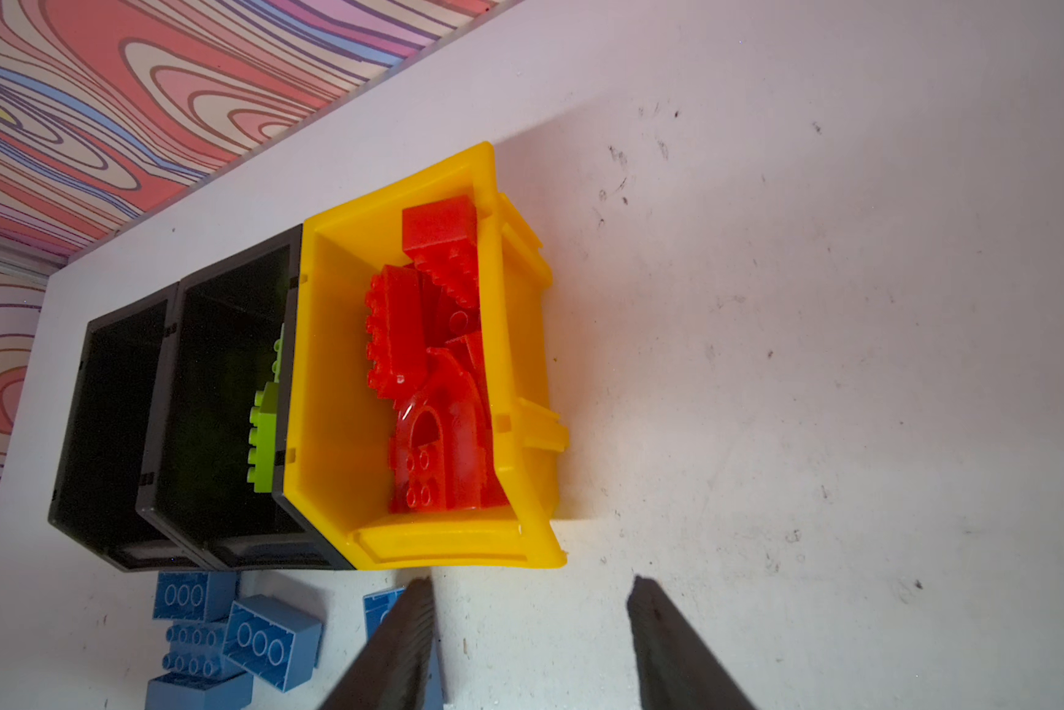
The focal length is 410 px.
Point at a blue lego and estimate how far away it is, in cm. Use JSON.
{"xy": [273, 635], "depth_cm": 26.0}
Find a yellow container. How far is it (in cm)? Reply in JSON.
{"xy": [338, 477], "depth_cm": 21.4}
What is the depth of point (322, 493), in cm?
20.4
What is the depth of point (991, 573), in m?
0.151
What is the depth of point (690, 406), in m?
0.204
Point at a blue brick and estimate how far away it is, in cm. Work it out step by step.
Position in the image: (187, 702)
Opposite edges: (145, 703), (249, 704)
Size in the image = √((249 - 145)² + (704 - 703)²) = 104 px
Physical size ≈ 7.0 cm
Distance from the camera = focal length · physical size / size in the image = 410 · 7.0 / 104 = 27.6 cm
